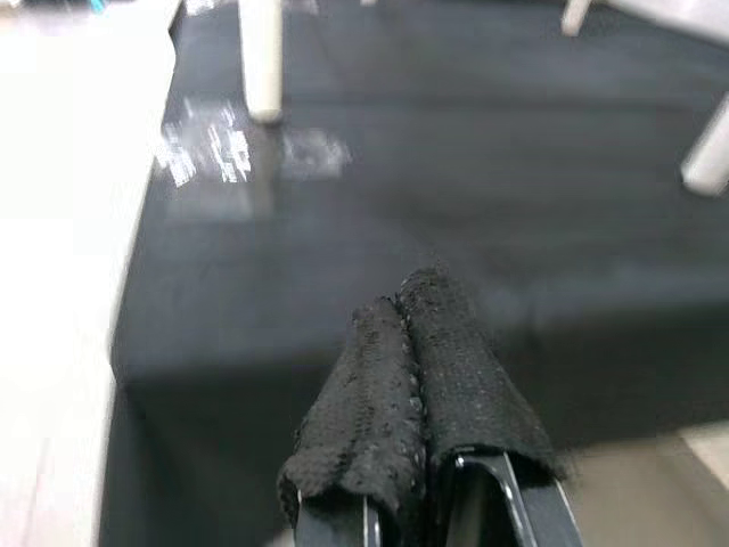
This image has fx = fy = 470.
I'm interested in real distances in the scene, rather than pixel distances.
(1) Between the spot at pixel x=474, y=432 and the spot at pixel x=326, y=399, what's the distance? A rough figure will do.
Solution: 21 mm.
(2) How far off is the spot at pixel x=428, y=293 from whoever took this picture? A rough figure will do.
Solution: 84 mm.
(3) Compute the depth of the spot at pixel x=474, y=432 in camera coordinates. A rough figure will do.
Solution: 57 mm.
(4) What's the distance from my viewpoint to the spot at pixel x=488, y=470? A rough figure will do.
Solution: 55 mm.
(5) How far back from the lens is the spot at pixel x=326, y=399? A rough figure will do.
Solution: 66 mm.
